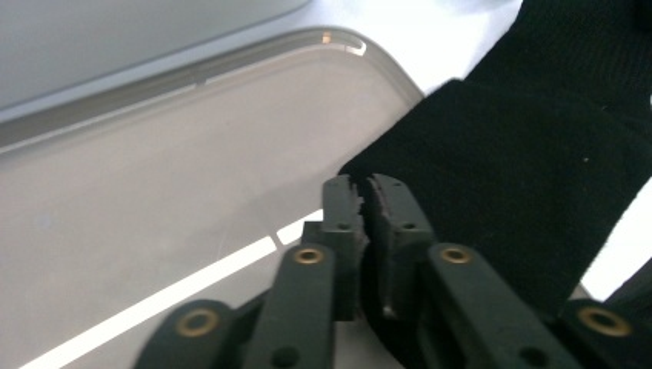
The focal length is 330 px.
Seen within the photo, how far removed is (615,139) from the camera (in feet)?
0.446

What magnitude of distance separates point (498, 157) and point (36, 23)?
16.7 centimetres

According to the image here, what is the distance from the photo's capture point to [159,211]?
0.118 m

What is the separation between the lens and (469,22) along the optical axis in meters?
0.181

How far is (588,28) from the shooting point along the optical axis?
0.172m

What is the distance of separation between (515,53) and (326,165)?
4.53 inches

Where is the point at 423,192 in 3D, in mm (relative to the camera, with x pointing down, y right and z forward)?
(3, 33, 116)

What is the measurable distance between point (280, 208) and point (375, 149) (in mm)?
43

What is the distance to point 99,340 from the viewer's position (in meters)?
0.099

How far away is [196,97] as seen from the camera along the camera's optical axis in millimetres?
140

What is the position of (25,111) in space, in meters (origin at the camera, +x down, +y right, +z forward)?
(-0.029, -0.118, 0.129)

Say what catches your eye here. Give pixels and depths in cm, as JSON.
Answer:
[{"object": "black sock", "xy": [523, 177], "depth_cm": 12.3}]

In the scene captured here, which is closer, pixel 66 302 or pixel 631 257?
pixel 66 302

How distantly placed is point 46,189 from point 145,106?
0.150ft

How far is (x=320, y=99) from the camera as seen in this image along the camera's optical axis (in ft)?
0.482

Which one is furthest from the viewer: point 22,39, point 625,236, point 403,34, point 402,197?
point 403,34

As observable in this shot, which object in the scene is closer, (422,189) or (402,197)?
(402,197)

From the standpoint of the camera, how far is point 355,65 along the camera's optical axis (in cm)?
15.6
